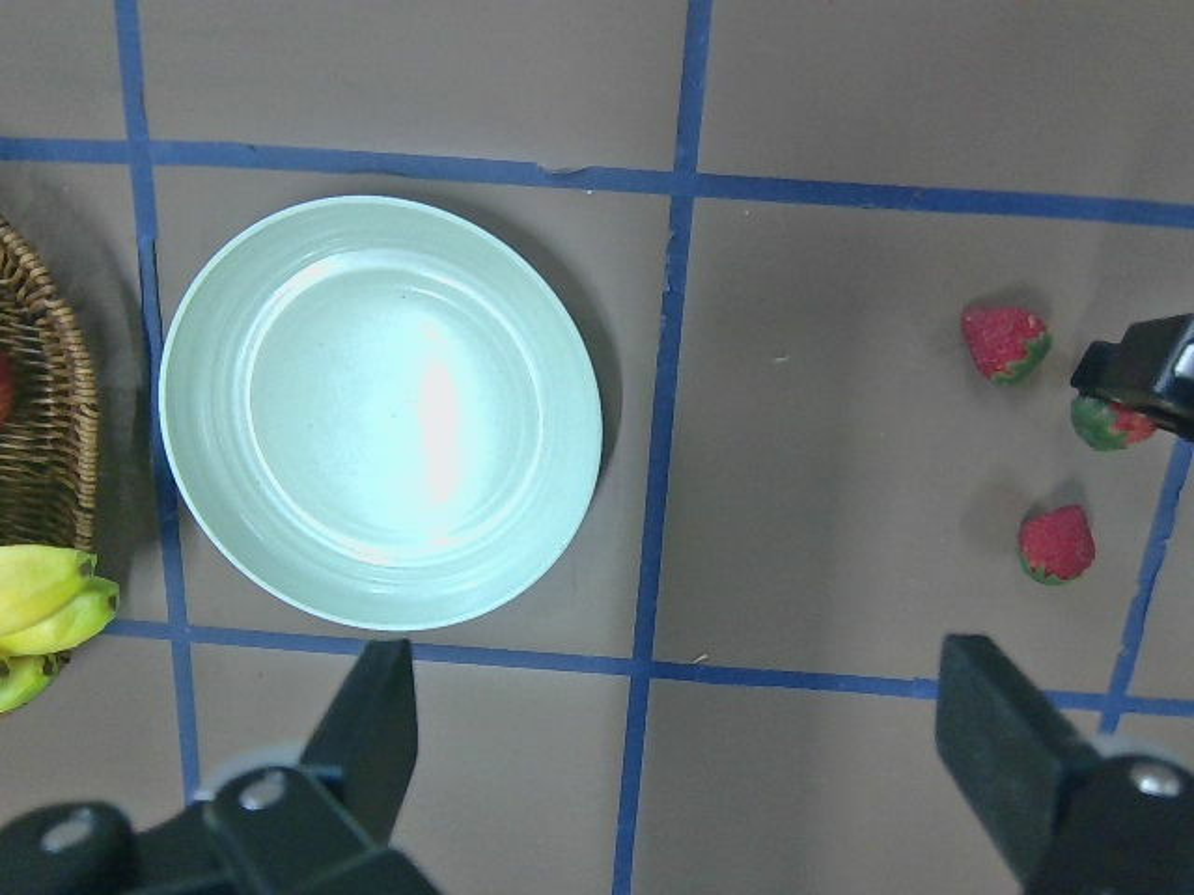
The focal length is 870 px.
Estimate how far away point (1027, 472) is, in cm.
40.4
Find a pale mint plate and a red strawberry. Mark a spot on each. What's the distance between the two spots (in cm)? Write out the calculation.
Pale mint plate: pixel (379, 405), depth ≈ 40.0 cm
Red strawberry: pixel (1010, 340), depth ≈ 35.7 cm
Gap across the image ≈ 27.1 cm
Depth gap = 40.0 − 35.7 = 4.3 cm
Straight-line distance = √(gap across the image² + depth gap²) = √(27.1² + 4.3²) = 27.4 cm
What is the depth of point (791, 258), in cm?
37.9
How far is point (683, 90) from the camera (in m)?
0.362
